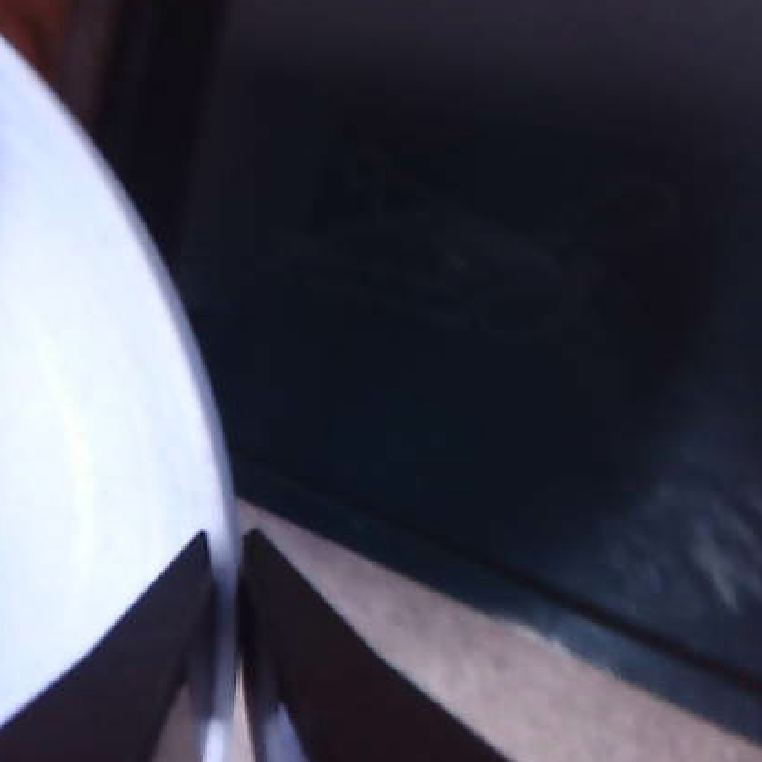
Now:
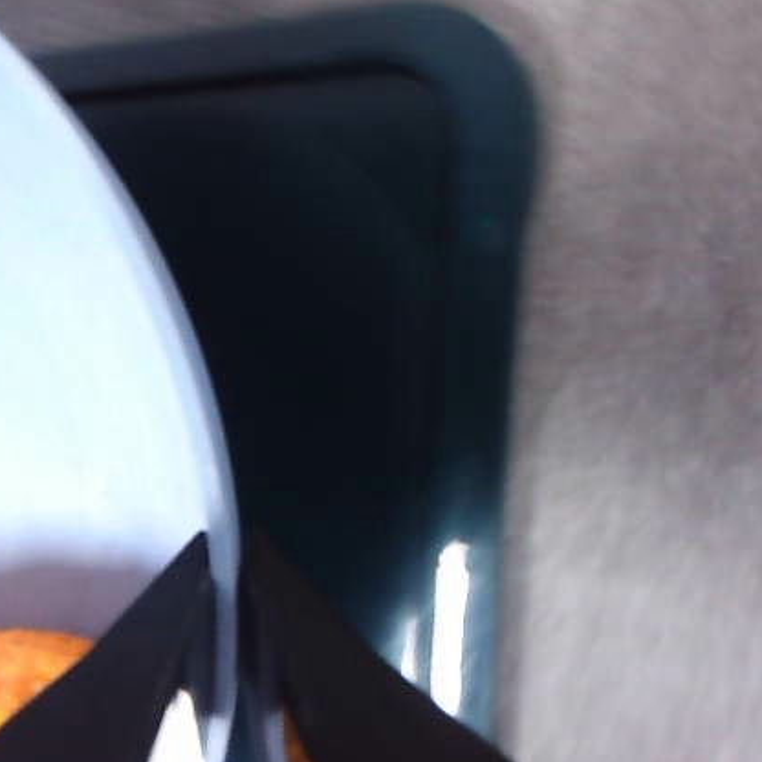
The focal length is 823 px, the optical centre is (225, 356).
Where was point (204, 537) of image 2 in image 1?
on the gripper
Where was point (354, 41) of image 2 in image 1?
out of view
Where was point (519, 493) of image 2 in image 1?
out of view
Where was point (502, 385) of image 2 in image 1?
out of view
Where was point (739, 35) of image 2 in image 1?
out of view
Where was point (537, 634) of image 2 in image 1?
out of view
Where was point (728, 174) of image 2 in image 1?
out of view
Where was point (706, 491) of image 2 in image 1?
out of view
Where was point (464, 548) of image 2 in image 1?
out of view
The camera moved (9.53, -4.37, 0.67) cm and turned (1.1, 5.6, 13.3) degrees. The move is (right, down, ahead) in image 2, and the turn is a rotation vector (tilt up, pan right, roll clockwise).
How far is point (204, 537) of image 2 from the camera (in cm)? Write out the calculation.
Match in image 1: it moves with the camera, so can't triangulate
Estimated depth ≈ 11.7 cm
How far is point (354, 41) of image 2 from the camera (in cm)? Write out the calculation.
Match in image 1: out of view, so can't triangulate
Estimated depth ≈ 15.2 cm
